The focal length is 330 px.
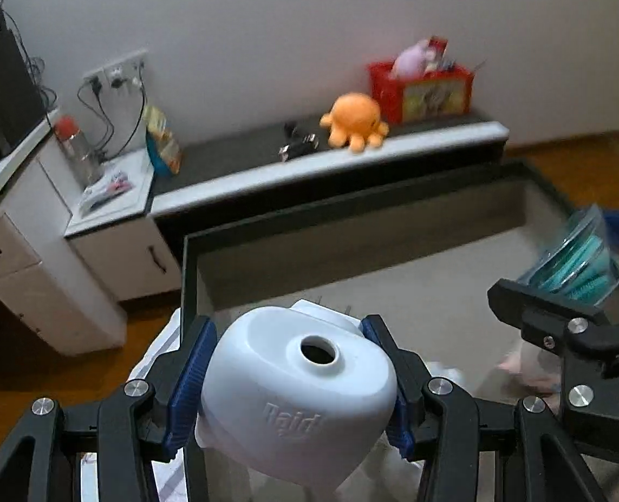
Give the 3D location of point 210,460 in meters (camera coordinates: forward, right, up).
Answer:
(0.138, -0.047, -0.105)

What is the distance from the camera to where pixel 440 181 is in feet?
0.736

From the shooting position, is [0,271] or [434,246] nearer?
[434,246]

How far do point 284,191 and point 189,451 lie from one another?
802 millimetres

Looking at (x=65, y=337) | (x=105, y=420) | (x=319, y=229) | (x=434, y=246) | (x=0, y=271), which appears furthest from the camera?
(x=65, y=337)

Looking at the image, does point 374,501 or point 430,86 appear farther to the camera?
point 430,86

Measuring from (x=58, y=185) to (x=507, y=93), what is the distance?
6.021 ft

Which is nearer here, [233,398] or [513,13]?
[233,398]

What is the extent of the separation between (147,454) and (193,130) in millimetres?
1171

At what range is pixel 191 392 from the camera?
0.269ft

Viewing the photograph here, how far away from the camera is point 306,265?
0.769 feet

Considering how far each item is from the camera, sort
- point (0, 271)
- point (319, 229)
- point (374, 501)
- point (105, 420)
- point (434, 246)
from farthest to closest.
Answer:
point (0, 271) > point (434, 246) > point (319, 229) > point (374, 501) > point (105, 420)

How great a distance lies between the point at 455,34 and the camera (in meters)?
1.000

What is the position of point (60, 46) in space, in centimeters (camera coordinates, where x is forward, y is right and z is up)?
(70.1, -79.8, 66.2)

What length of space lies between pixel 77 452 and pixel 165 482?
12.6 cm

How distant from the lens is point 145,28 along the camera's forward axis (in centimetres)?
77.3

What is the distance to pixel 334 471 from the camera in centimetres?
7.7

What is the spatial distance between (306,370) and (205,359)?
0.041 meters

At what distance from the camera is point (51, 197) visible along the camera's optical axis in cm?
76.0

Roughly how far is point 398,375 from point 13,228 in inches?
35.46

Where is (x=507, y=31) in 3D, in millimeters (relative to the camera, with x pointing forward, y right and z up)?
(1007, 870, 913)

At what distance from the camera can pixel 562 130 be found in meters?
1.450

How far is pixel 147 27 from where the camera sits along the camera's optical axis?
2.528 ft
